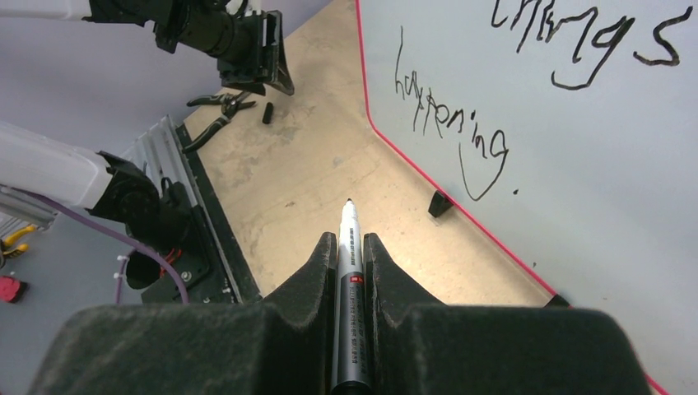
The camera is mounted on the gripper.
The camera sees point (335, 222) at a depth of 0.453 metres.
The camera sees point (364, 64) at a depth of 0.415 metres.
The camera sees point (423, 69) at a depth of 0.321 metres.
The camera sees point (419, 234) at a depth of 0.403 metres.
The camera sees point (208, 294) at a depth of 0.468 metres.
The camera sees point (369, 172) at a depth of 0.469 metres.
